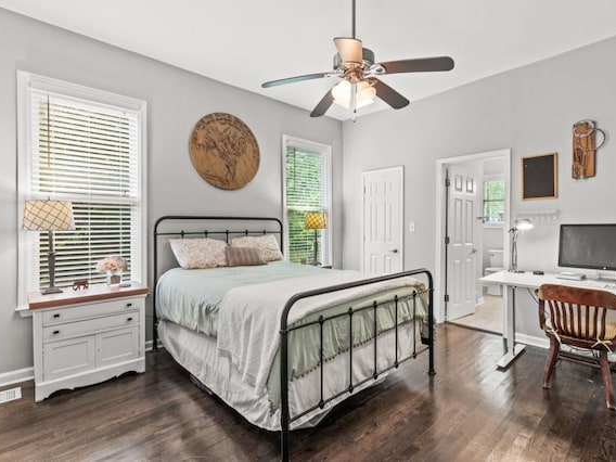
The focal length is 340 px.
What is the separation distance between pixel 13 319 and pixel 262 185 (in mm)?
2882

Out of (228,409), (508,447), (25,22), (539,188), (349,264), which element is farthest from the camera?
(349,264)

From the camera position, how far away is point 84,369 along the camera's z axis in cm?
279

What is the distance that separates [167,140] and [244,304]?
2.44 metres

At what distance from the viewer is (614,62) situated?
10.2 ft

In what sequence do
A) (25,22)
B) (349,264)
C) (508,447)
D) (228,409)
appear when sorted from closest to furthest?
1. (508,447)
2. (228,409)
3. (25,22)
4. (349,264)

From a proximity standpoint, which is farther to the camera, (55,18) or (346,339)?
(55,18)

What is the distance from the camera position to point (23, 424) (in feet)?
7.62

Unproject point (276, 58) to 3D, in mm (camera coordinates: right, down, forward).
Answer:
(-335, -1826, 3630)

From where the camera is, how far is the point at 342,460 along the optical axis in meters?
1.92

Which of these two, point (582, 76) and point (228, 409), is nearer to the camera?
point (228, 409)

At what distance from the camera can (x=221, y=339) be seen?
233 cm

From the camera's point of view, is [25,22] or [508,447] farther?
[25,22]

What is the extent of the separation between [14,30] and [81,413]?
3.11m

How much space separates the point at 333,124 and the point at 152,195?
3153 mm

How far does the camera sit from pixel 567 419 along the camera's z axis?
89.4 inches

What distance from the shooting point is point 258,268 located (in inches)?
141

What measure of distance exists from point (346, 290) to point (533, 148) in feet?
9.25

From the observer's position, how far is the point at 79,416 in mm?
2409

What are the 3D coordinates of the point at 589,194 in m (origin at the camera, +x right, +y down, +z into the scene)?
(2.76, -0.36, 3.27)

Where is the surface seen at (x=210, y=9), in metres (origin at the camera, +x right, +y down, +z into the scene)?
(-0.79, -1.82, 2.84)

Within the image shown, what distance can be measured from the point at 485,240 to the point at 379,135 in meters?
3.46

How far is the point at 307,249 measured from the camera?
5.36 m
